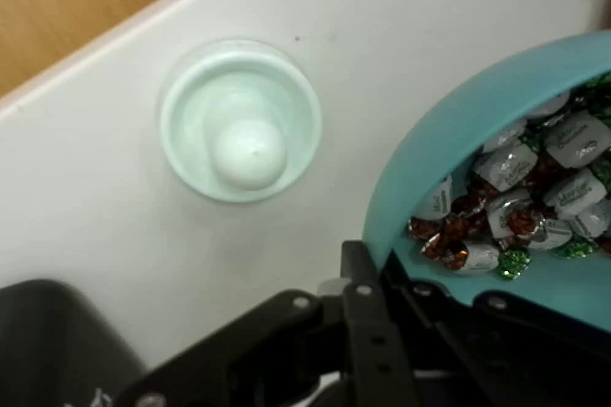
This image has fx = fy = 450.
Q: What's the actual width across the pale round dish, in cm? Reply in plain English.
A: From the image, the width of the pale round dish is estimated at 10.0 cm.
Q: please estimate depth for the black bin
Answer in cm. Reply in plain English.
A: From the lens, the black bin is about 27.1 cm away.
Q: Distance of the blue bowl from the lens, in cm? Reply in plain English.
A: Along the camera's viewing axis, the blue bowl is 23.8 cm out.
